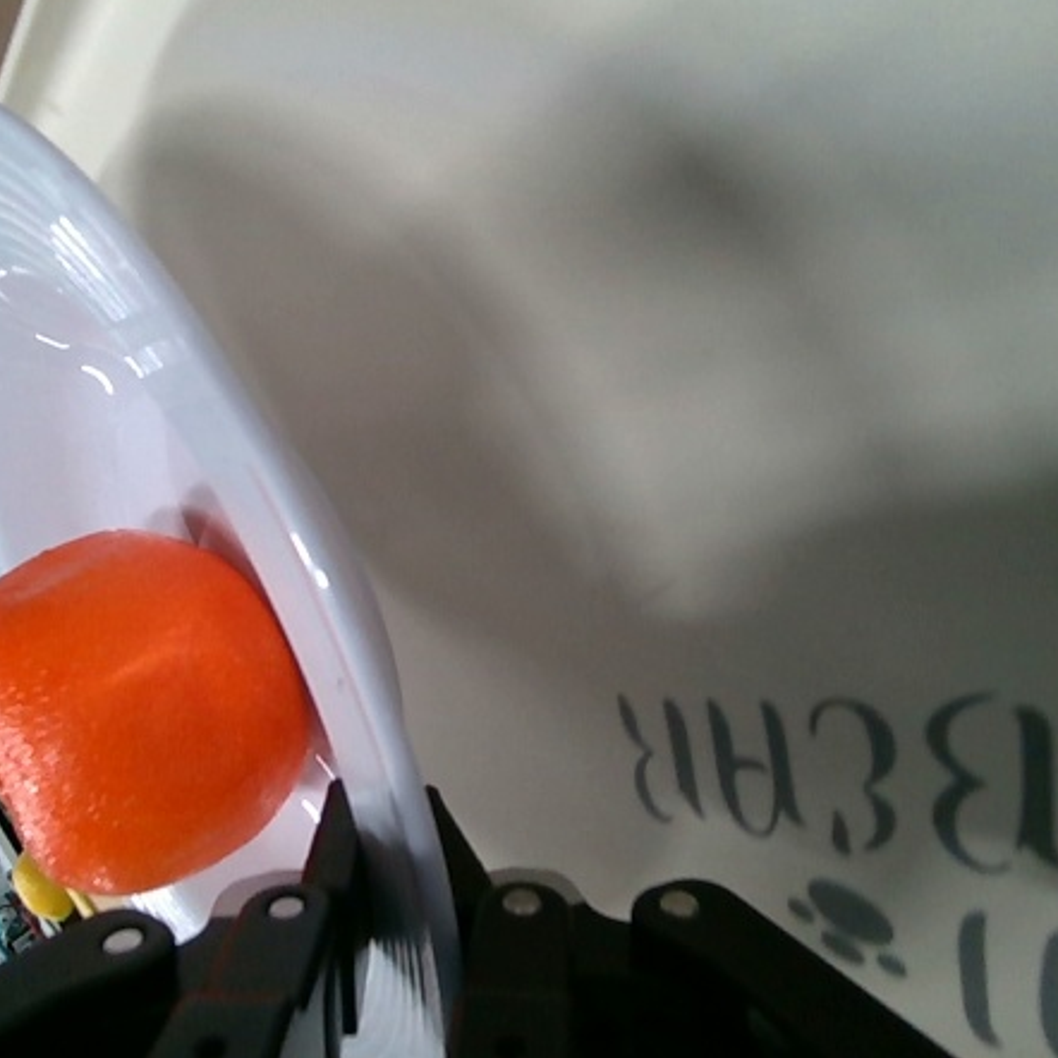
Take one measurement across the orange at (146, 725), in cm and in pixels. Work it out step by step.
True size ≈ 6.3 cm
Edges: (56, 549), (215, 860)
Size in the image = sqrt((215 - 56)^2 + (860 - 549)^2) = 349 px
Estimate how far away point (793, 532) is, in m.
0.136
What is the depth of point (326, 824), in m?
0.143
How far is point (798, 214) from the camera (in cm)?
11.4
